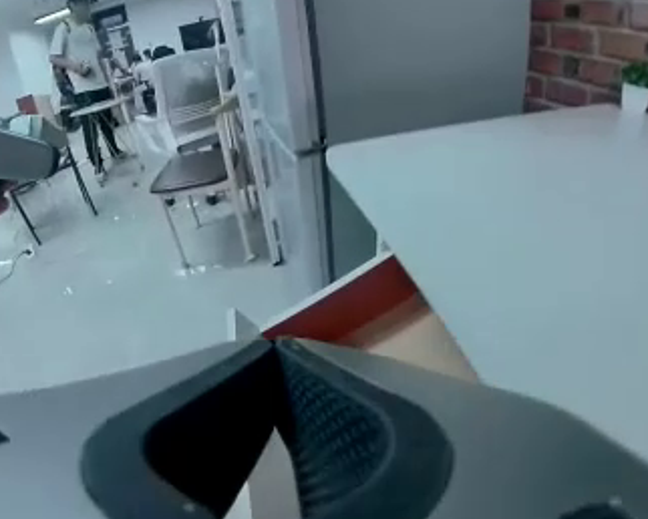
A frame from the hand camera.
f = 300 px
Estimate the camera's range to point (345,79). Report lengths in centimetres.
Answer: 43.1
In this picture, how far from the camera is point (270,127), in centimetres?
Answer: 63.2
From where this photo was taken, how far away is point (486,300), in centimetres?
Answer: 16.5
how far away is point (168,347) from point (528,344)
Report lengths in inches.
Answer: 44.7
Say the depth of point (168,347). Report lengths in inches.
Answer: 40.4
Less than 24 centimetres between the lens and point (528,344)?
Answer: yes
